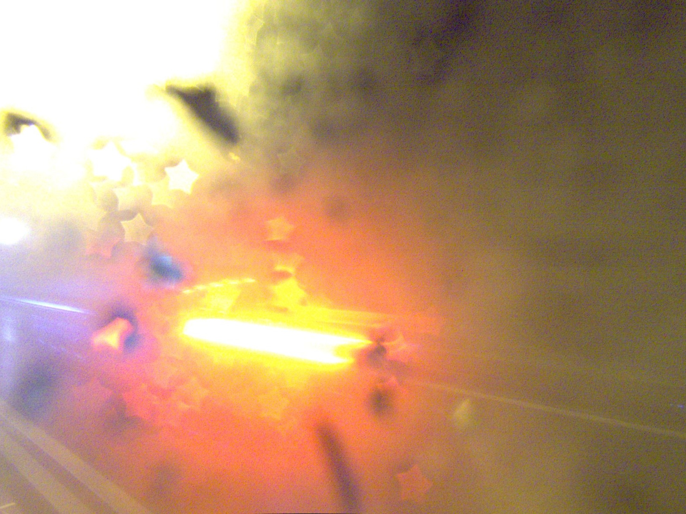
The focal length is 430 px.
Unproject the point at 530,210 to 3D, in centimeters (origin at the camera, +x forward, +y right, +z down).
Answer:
(600, 252, -61)

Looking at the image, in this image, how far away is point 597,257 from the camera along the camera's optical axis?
5.56 meters

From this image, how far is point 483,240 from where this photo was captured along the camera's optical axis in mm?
6403

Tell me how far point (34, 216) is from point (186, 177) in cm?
1216

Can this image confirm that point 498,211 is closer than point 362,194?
Yes

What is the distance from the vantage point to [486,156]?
20.7 ft

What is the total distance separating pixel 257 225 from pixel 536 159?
5.66 meters

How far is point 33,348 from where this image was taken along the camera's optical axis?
285 inches

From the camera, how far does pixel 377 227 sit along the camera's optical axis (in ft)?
24.7

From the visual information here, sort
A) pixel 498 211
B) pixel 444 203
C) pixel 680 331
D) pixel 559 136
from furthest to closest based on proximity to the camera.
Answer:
pixel 444 203, pixel 498 211, pixel 559 136, pixel 680 331

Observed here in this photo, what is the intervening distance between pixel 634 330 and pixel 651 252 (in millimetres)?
905

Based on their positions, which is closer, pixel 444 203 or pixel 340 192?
pixel 444 203

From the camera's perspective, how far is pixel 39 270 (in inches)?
716

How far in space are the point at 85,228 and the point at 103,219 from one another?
1.55 meters

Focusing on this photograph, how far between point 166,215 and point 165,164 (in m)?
1.41

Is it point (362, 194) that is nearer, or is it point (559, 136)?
point (559, 136)

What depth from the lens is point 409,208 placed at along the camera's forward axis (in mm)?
7101

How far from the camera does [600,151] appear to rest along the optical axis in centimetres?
550

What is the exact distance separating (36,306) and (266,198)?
34.1 feet

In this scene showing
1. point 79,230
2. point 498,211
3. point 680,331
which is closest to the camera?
point 680,331

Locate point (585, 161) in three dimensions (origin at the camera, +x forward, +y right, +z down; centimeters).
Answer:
(560, 302, -116)

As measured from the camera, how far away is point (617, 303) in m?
5.43

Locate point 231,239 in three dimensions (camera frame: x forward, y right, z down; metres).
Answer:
(9.95, -2.64, -0.39)
